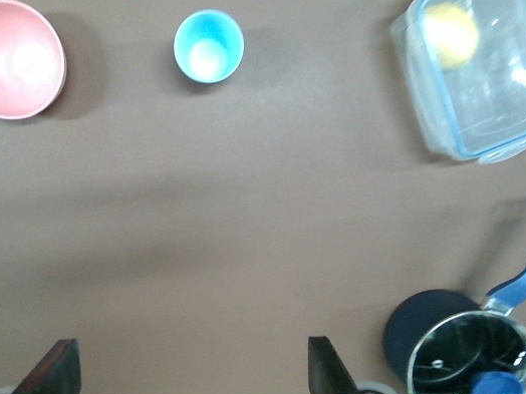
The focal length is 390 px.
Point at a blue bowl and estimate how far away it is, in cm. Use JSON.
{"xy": [209, 39], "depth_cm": 49.6}
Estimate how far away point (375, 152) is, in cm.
53.5
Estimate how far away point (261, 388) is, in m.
0.595
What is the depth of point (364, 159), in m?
0.536
